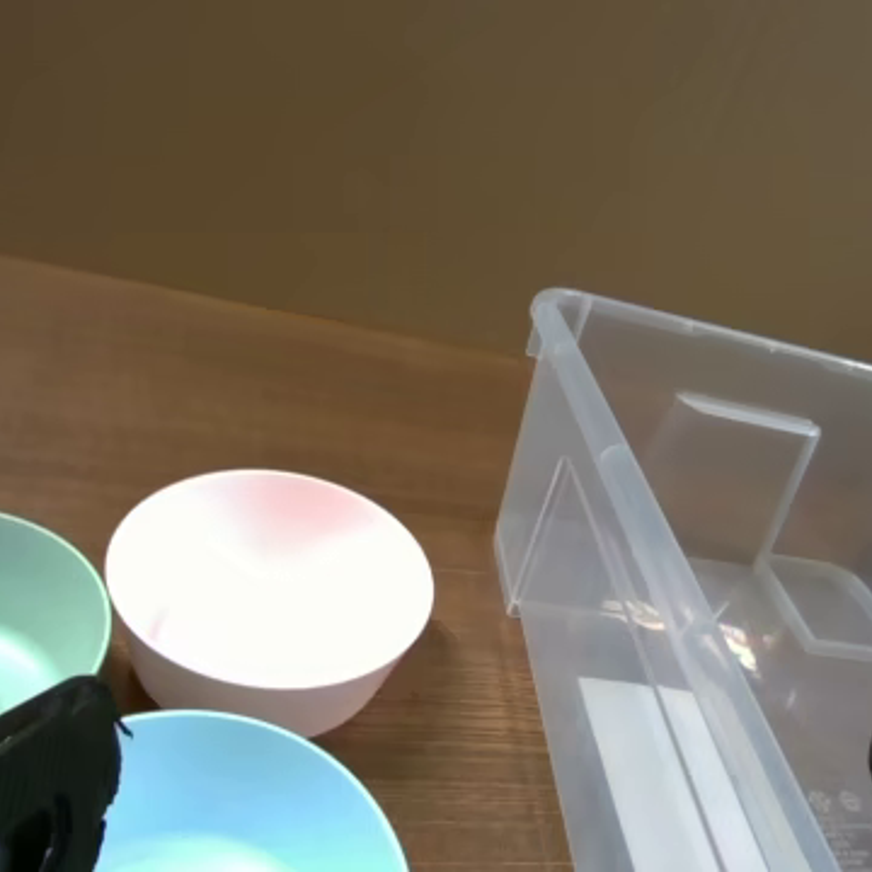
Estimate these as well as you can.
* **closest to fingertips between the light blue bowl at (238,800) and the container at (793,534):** the light blue bowl
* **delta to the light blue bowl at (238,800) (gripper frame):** left by 8.0cm, down by 13.2cm, forward by 9.5cm
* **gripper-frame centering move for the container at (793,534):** right by 18.0cm, down by 19.4cm
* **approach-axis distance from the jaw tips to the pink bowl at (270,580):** 21.0cm
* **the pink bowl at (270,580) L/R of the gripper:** left
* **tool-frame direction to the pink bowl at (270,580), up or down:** down
